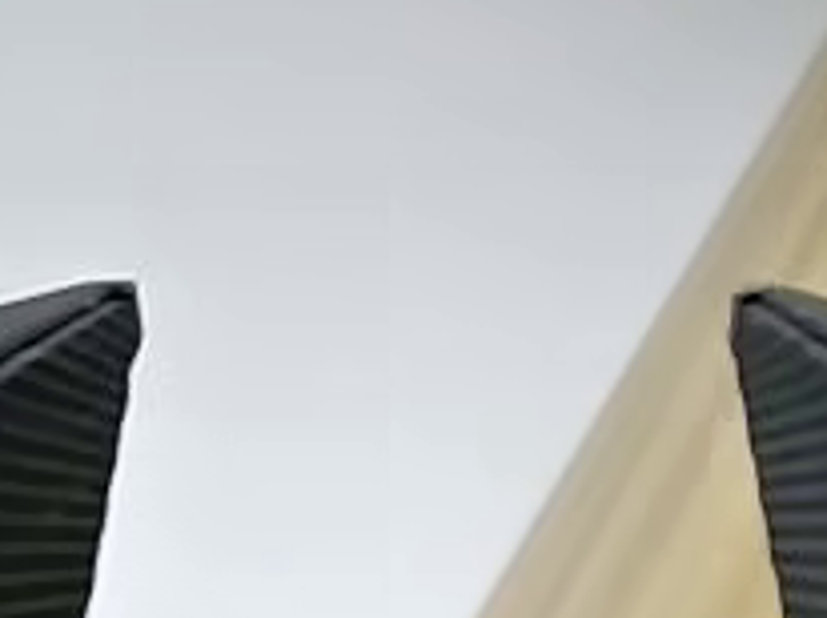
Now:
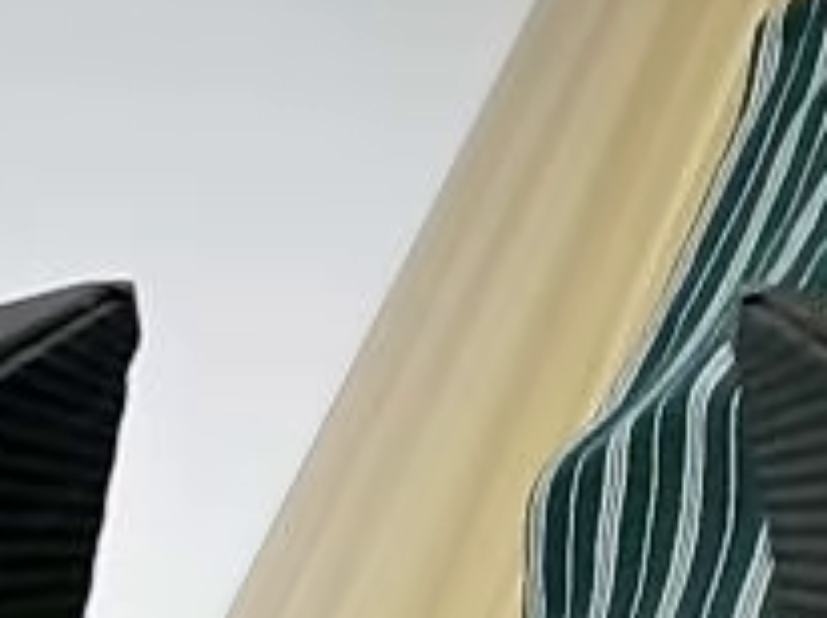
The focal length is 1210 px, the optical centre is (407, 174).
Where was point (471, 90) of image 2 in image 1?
[648, 308]
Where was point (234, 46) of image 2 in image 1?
[419, 244]
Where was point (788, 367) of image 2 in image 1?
on the gripper
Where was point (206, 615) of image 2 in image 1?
out of view
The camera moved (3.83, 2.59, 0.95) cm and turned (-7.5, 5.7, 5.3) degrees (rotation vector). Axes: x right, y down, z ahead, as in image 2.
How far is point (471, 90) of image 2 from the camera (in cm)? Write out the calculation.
Match in image 1: (648, 308)
Lens distortion: small
Without the rotation = (648, 308) rotated by (7.5, -5.7, -5.3) degrees = (528, 132)
Disparity in x = 528 - 471 = 57 px
Pixels from centre = 528 - 407 = 121 px
Depth = (focal length × move right - pixels from centre × move ahead) / disparity = (1210 × 3.83 - 121 × 0.95) / 57 = (4634.3 - 114.95) / 57 = 4519.35 / 57 = 79.3 cm
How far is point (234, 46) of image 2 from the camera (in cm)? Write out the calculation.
Match in image 1: (419, 244)
Lens distortion: small
Without the rotation = (419, 244) rotated by (7.5, -5.7, -5.3) degrees = (297, 90)
Disparity in x = 297 - 234 = 63 px
Pixels from centre = 297 - 407 = -110 px
Depth = (focal length × move right - pixels from centre × move ahead) / disparity = (1210 × 3.83 - (-110) × 0.95) / 63 = (4634.3 - (-104.5)) / 63 = 4738.8 / 63 = 75.2 cm
